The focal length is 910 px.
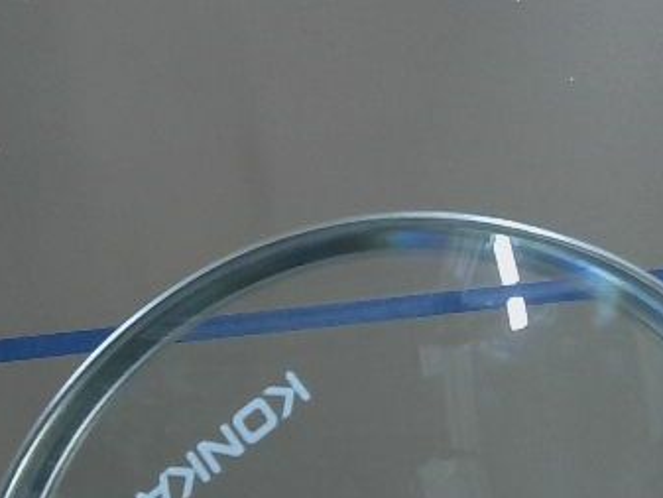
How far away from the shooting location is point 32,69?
1.373 ft

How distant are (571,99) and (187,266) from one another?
0.626ft

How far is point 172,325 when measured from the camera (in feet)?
0.697

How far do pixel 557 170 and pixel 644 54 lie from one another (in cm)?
6.8

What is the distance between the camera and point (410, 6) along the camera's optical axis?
418 millimetres

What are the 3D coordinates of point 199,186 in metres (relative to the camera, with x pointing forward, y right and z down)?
(0.416, -0.059, -0.028)

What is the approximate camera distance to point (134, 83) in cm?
41.8

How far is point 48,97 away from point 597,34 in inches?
9.89

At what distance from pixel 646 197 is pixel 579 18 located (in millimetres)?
88

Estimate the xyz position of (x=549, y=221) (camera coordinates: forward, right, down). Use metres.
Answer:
(0.413, 0.100, -0.013)

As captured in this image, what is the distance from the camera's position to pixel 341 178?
1.362ft

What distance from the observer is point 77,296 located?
1.360 ft

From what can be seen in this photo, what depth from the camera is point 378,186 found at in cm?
41.5

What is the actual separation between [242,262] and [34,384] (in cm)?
23.8

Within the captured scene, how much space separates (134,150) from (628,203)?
226mm

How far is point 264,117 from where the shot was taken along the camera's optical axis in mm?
416

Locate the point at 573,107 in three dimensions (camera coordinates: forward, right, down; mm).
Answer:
(415, 111, -65)

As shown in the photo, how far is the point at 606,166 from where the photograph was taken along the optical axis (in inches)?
16.29
